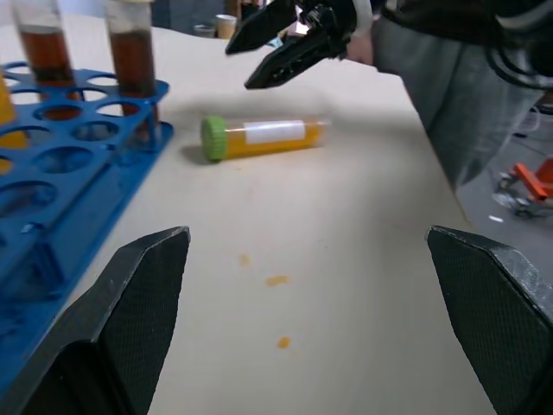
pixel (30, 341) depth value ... 14.1 centimeters
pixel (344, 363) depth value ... 15.3 centimeters
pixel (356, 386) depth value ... 14.5 centimeters
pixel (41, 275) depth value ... 15.7 centimeters
